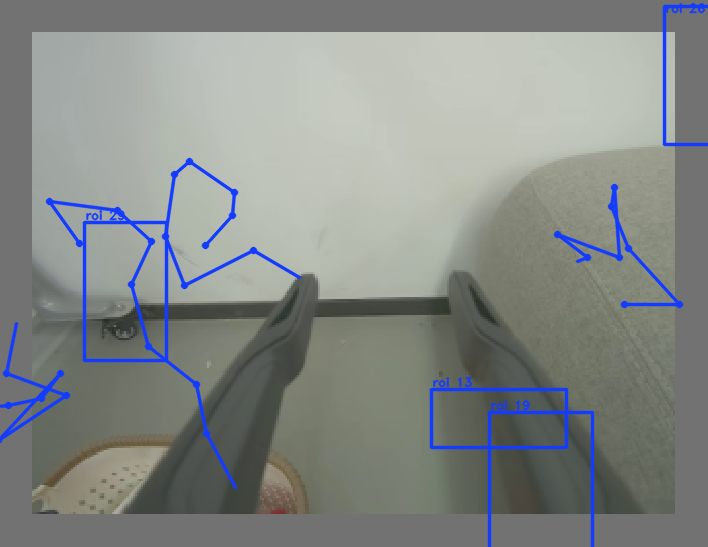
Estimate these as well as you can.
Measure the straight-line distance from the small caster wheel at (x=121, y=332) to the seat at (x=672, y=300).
83.0 cm
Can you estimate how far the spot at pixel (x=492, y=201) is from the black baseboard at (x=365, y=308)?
29.9 cm
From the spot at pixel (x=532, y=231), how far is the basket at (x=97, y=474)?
52.4 cm
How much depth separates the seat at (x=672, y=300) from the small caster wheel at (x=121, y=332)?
51.1 cm
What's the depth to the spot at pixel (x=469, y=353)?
8.6 cm
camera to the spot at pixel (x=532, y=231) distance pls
28.3 cm
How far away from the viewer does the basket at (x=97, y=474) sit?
37.2 cm
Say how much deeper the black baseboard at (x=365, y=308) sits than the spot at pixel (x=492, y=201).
18.4 cm
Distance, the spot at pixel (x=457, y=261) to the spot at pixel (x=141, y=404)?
58.8 cm
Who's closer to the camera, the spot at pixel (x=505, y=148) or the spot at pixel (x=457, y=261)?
the spot at pixel (x=505, y=148)
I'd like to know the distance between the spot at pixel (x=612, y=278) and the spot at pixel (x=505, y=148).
25.1 cm
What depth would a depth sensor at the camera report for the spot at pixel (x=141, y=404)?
57.7 cm
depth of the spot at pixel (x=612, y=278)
20.3 cm
